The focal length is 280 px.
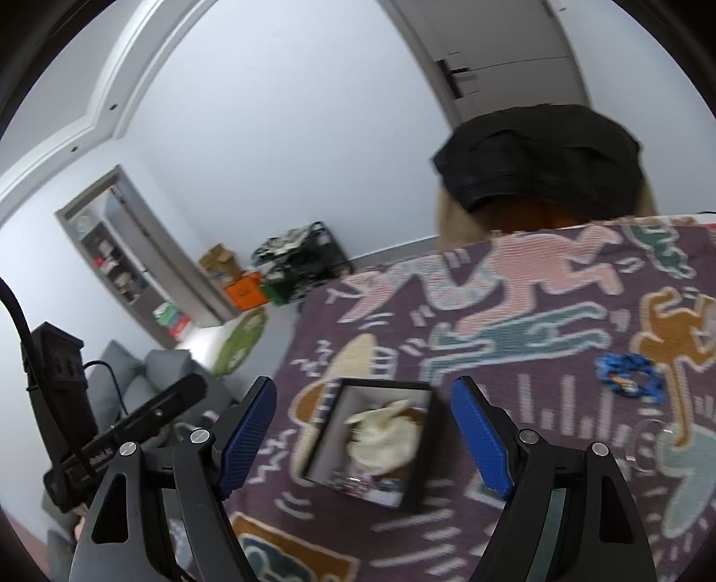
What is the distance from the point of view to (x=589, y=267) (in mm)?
274

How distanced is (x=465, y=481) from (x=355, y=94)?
1656 millimetres

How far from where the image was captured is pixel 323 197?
5.650ft

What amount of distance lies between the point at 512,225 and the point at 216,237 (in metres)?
2.406

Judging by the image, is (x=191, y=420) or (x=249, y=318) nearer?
(x=191, y=420)

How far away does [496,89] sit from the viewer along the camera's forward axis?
3.147ft

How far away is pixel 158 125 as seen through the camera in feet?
4.554

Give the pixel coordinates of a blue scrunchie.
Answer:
(629, 374)

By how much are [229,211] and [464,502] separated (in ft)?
7.606

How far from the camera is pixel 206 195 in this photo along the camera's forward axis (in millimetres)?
1868

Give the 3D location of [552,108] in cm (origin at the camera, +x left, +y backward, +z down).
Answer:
(-40.8, -36.5, -42.9)

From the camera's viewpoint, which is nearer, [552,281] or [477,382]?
[477,382]

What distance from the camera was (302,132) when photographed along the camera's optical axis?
55.14 inches

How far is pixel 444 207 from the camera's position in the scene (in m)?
0.545

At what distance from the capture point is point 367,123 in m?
1.301

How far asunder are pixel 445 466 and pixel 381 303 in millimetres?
273

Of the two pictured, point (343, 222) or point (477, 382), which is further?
point (343, 222)

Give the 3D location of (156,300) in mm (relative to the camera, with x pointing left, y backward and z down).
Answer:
(2801, -2992, -106)
